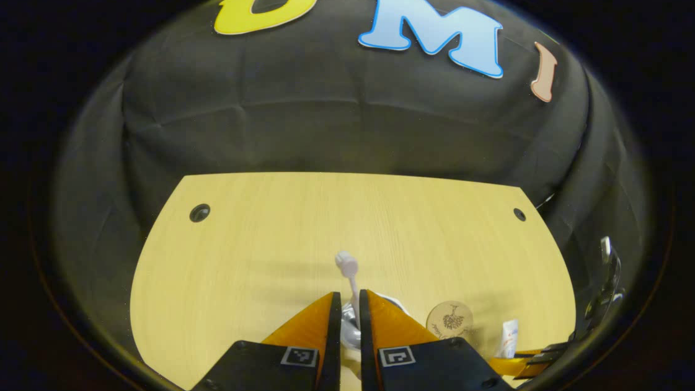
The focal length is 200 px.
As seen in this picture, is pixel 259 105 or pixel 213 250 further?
pixel 259 105

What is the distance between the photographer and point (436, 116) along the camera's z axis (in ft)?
1.494

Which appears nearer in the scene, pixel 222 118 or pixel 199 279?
pixel 199 279

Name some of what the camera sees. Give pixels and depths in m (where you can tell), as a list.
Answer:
- coaster [449,319]: 0.234 m
- white toothbrush [345,263]
- tube [509,339]

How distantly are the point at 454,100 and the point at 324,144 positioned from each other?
383mm

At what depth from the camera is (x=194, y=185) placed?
1.421 ft

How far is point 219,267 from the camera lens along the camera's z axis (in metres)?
0.277

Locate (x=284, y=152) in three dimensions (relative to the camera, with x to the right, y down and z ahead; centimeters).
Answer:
(-17.0, -13.5, 50.7)

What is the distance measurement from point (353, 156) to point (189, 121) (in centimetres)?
49.9

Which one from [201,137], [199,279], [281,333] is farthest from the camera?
[201,137]

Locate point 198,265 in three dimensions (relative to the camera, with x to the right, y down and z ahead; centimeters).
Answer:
(-27.6, 14.1, 26.9)

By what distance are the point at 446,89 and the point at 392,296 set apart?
0.549m

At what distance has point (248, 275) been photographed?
27.7cm

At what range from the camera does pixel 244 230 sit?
1.133 ft

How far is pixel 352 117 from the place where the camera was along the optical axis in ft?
1.506

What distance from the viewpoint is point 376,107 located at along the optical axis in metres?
0.442

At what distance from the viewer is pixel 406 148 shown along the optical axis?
0.526 meters

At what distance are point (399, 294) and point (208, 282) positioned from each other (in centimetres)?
33.0
